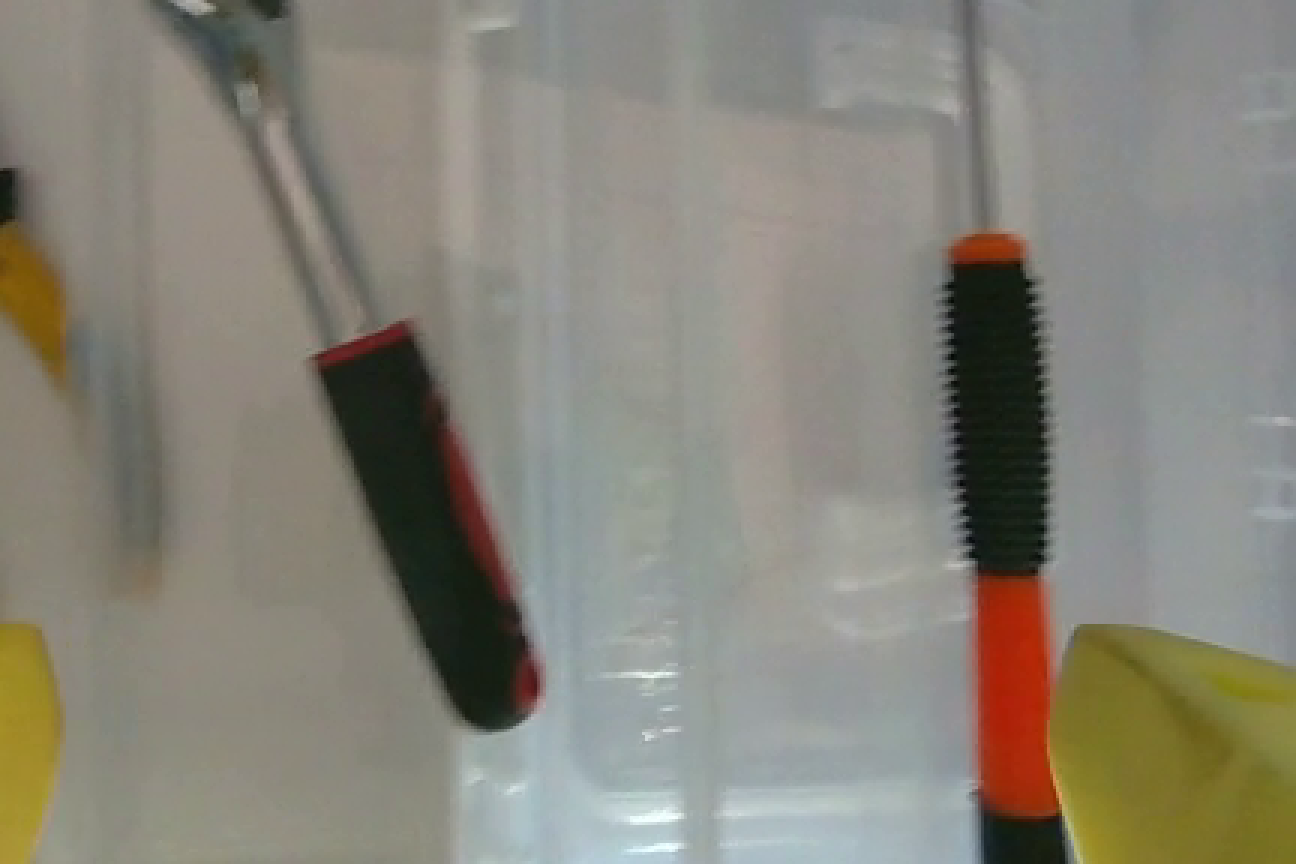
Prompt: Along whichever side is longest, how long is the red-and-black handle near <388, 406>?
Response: 65 millimeters

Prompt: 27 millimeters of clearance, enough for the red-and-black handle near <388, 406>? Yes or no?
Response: Yes

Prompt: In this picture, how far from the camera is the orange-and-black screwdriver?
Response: 160 millimeters

